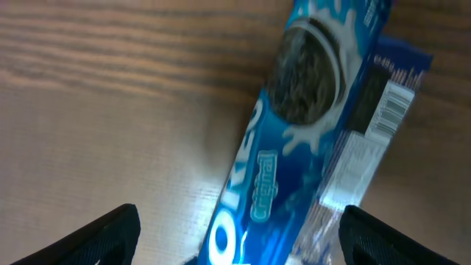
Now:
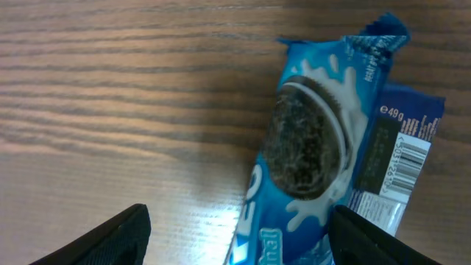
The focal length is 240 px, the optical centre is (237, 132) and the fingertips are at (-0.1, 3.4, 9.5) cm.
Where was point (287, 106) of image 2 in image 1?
[291, 44]
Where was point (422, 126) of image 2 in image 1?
[408, 78]
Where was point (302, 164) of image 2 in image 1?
[300, 95]
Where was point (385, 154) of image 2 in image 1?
[374, 101]
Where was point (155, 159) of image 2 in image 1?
[161, 99]
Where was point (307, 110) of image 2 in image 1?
[310, 48]
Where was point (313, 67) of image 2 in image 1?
[319, 7]
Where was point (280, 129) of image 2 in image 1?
[283, 64]
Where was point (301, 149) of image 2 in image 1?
[300, 82]
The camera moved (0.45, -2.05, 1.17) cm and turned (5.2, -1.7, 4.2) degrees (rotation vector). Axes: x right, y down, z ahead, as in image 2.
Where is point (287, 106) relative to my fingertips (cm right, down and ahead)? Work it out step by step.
Same point in image 1: (291, 44)
Lens distortion: small
With the camera's turn undone = (291, 44) rotated by (-5.2, 1.7, -4.2) degrees = (291, 64)
Parallax in y = 64 - 106 = -42 px
Pixels from centre = 64 - 132 = -68 px
Depth = (focal length * move down - pixels from centre * move ahead) / parallax = (240 * (-2.05) - (-68) * 1.17) / (-42) = (-492 - (-79.56)) / (-42) = -412.44 / (-42) = 9.8 cm
Right of the camera = (x - centre x) * depth / focal length = (287 - 237) * 9.8 / 240 = 2.0 cm
Down from the camera = (y - centre y) * depth / focal length = (106 - 132) * 9.8 / 240 = -1.1 cm
From the fingertips = (right, down, depth) - fingertips = (2.0, -1.1, 9.8) - (-0.1, 3.4, 9.5) = (2.1, -4.5, 0.3) cm
Is that point where the fingertips would close? no
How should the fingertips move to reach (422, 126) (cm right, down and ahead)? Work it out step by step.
Same point in image 1: (408, 78)
Lens distortion: small
With the camera's turn undone = (408, 78) rotated by (-5.2, 1.7, -4.2) degrees = (412, 87)
Parallax in y = 87 - 126 = -39 px
Pixels from centre = 87 - 132 = -45 px
Depth = (focal length * move down - pixels from centre * move ahead) / parallax = (240 * (-2.05) - (-45) * 1.17) / (-39) = (-492 - (-52.65)) / (-39) = -439.35 / (-39) = 11.3 cm
Right of the camera = (x - centre x) * depth / focal length = (422 - 237) * 11.3 / 240 = 8.7 cm
Down from the camera = (y - centre y) * depth / focal length = (126 - 132) * 11.3 / 240 = -0.3 cm
From the fingertips = (right, down, depth) - fingertips = (8.7, -0.3, 11.3) - (-0.1, 3.4, 9.5) = (8.8, -3.7, 1.8) cm
Is that point where the fingertips would close? no
